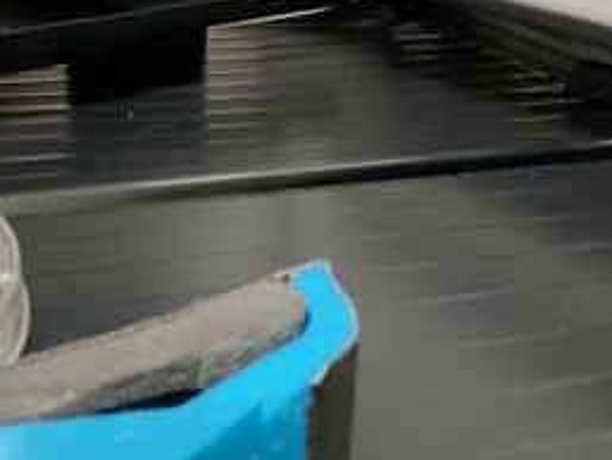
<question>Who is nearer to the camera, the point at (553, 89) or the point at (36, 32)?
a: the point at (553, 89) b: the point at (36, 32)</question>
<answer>b</answer>
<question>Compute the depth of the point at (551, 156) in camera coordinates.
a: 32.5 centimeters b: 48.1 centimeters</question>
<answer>a</answer>
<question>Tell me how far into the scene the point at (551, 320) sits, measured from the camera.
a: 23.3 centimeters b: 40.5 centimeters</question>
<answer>a</answer>
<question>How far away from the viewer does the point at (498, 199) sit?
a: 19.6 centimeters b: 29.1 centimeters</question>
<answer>b</answer>
